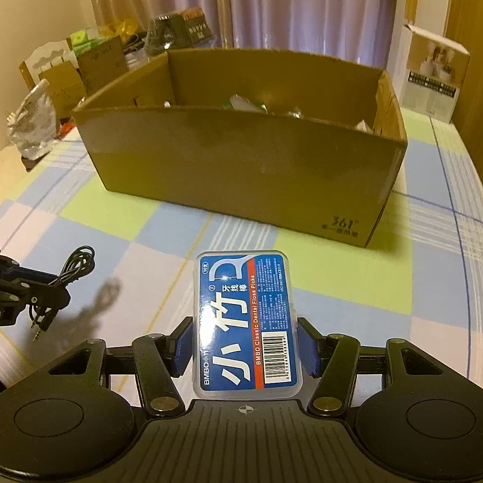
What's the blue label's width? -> 4.3 cm
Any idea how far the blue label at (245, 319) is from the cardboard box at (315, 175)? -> 13.8 cm
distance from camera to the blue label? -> 12.6 cm
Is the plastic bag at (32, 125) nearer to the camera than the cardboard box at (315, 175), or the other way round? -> the cardboard box
